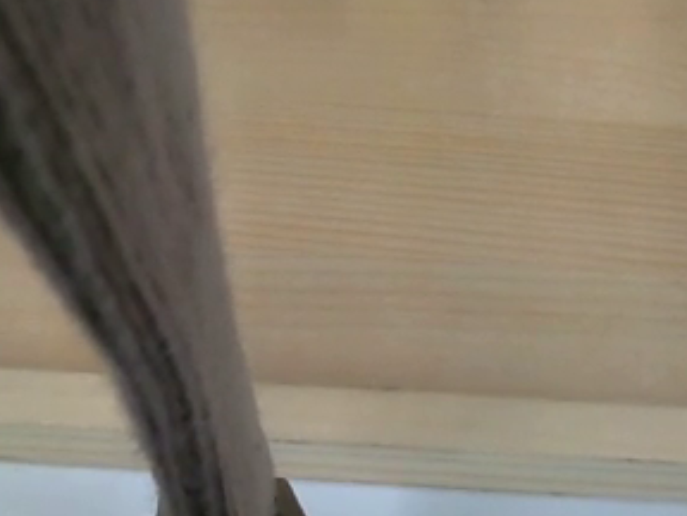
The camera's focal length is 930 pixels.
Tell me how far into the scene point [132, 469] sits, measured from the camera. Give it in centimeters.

28.7 cm

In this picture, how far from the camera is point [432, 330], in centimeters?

31.4 cm

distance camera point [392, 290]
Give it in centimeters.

31.9 cm

